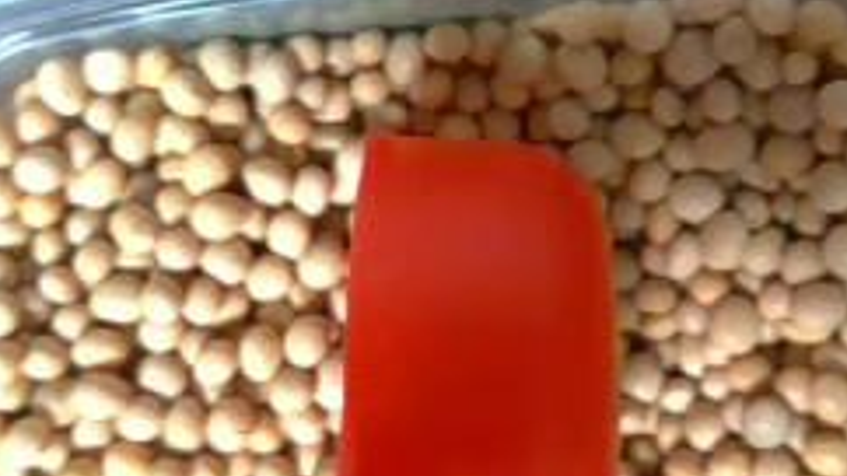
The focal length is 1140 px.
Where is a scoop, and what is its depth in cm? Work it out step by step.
Pixel: (481, 306)
Edges: (347, 386), (616, 408)
Size in pixels = √((616 - 347)² + (408 - 386)²) = 270 px
Actual size ≈ 3.1 cm
Depth = focal length · actual size / size in pixels = 1140 · 3.1 / 270 = 13.1 cm
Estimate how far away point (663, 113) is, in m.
0.154
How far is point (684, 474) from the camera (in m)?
0.162
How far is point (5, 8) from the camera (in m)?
0.145
